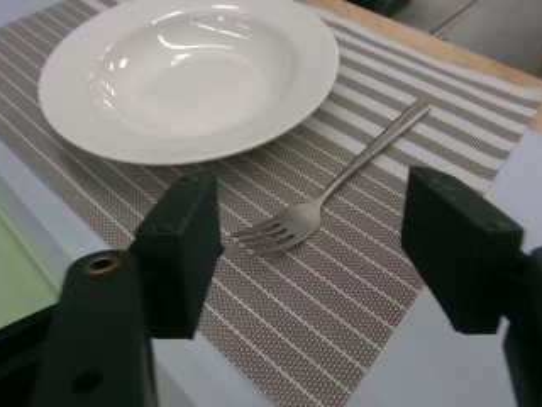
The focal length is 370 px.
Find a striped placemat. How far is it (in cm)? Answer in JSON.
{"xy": [307, 306], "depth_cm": 19.4}
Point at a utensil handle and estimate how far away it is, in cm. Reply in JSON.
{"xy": [417, 111], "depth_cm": 27.9}
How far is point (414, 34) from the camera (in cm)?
37.5
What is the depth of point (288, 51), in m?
0.28
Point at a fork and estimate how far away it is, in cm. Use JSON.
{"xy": [287, 229], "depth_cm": 22.0}
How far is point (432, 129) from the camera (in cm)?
26.8
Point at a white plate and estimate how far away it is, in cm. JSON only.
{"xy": [182, 80], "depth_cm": 29.5}
